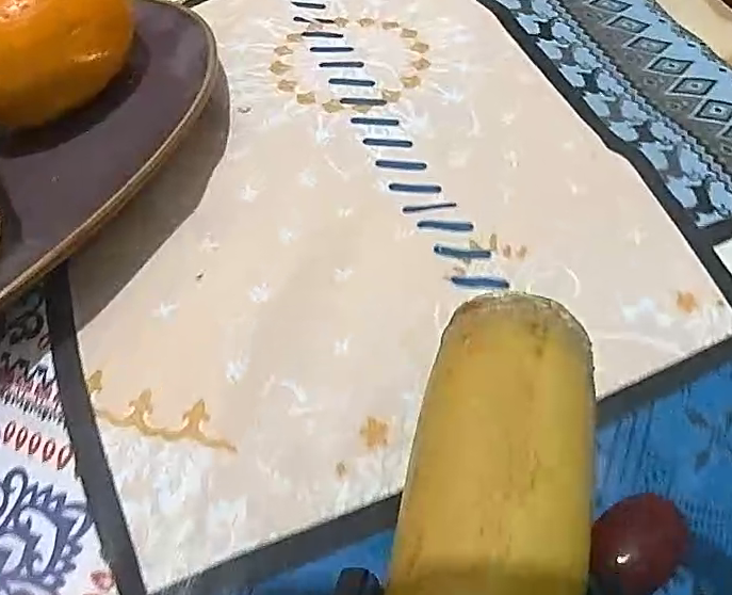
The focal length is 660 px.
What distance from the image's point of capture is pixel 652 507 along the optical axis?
0.389 ft

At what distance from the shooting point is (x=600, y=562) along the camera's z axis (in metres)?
0.114

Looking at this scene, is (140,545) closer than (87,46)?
Yes

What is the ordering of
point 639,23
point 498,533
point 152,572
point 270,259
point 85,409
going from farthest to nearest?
point 639,23, point 270,259, point 85,409, point 152,572, point 498,533

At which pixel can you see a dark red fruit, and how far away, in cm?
[635, 545], 11.3 cm

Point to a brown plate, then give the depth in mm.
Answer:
[102,204], 147 mm

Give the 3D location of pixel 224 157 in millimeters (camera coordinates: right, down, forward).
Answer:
(-42, -42, 189)

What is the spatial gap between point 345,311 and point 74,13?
0.129 m

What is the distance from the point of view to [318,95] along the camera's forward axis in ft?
0.678

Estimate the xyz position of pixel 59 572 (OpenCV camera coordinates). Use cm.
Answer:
(-6.8, 5.3, 11.9)

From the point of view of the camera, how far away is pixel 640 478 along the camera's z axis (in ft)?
0.439

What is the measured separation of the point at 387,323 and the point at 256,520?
55mm

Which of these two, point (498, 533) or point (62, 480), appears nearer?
point (498, 533)

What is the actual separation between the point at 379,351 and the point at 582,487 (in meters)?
0.061

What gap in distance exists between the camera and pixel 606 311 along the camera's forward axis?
15.8 centimetres

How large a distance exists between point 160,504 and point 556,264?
113 millimetres

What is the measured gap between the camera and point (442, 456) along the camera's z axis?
10.8 cm

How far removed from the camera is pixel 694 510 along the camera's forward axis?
12.9cm

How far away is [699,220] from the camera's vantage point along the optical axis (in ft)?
0.581
